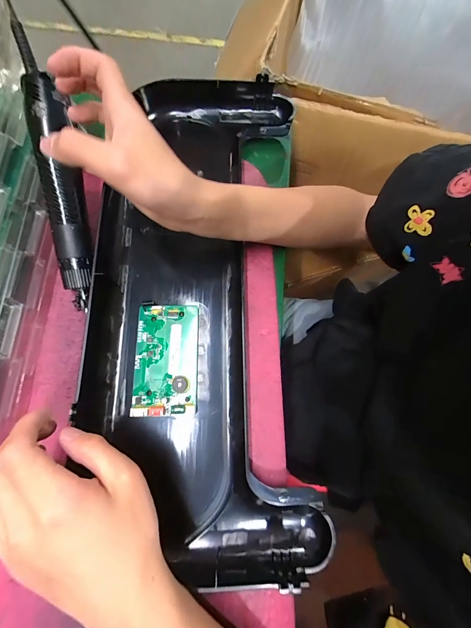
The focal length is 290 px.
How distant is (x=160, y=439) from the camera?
0.28 metres

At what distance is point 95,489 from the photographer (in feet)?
0.64

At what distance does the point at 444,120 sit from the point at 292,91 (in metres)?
0.46

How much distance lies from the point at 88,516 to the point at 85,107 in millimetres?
298

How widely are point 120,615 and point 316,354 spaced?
352 mm

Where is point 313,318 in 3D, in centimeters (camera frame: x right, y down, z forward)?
(14.3, 0.9, 52.3)

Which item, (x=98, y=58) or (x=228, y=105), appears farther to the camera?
(x=228, y=105)

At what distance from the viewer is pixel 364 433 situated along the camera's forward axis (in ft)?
1.20

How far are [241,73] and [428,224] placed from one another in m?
0.94

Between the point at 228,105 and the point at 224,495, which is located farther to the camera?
the point at 228,105

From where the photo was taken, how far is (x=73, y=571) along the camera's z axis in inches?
6.96

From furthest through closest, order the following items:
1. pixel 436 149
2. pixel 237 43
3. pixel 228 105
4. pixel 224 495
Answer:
pixel 237 43 > pixel 228 105 > pixel 436 149 > pixel 224 495

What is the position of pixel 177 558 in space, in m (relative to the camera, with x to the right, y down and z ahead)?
(-0.045, 0.196, 0.243)

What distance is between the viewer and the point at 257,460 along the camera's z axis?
27.5cm

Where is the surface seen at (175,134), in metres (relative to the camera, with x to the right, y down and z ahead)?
(-0.075, -0.227, 0.363)

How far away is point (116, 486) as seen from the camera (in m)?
0.20

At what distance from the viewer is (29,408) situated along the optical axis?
0.28 meters

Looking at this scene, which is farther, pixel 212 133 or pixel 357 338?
pixel 357 338

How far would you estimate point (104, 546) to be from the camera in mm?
182

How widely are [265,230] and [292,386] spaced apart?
0.28 m

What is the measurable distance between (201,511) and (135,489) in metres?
0.09

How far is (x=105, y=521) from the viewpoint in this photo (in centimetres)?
18.7

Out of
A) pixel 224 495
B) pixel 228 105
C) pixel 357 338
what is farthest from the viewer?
pixel 357 338
